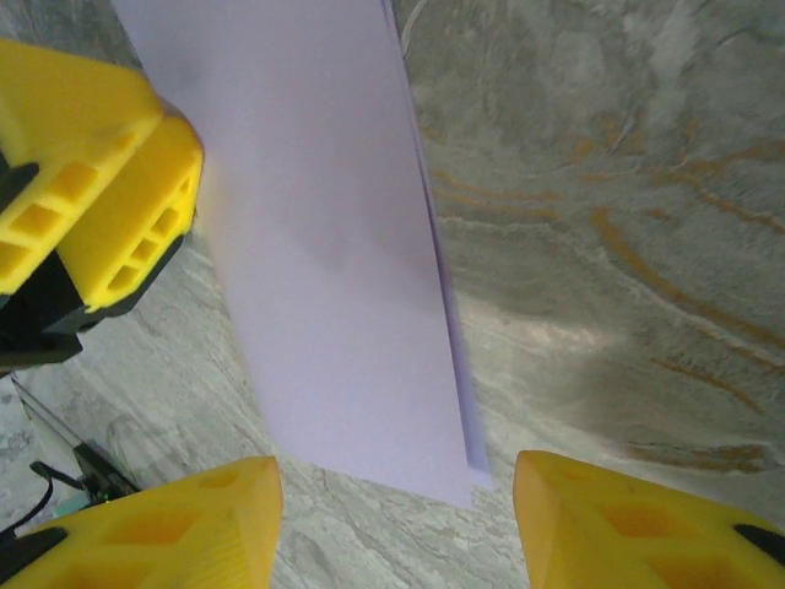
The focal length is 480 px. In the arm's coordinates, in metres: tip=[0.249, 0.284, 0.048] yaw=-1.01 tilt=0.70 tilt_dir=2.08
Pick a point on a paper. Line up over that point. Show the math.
Paper: pixel (292, 92)
Where the gripper would land: (484, 398)
Offset right in the picture ≈ -0.056 m
Offset up in the picture ≈ 0.069 m
Picture right, in the arm's axes = (cos(yaw), sin(yaw)) = (cos(-1.01), sin(-1.01)) = (0.532, -0.847)
Picture up, in the arm's axes = (-sin(yaw), cos(yaw)) = (0.847, 0.532)
Move = offset right · picture right + offset up · picture up = -0.056 · (0.532, -0.847) + 0.069 · (0.847, 0.532) = (0.029, 0.084) m
New position = tip + move = (0.249, 0.284) + (0.029, 0.084) = (0.278, 0.368) m
Distance to move = √(0.029² + 0.084²) = 0.089 m
Lined up to begin with (within 0.02 m)? 0.089 ≥ 0.02, so no
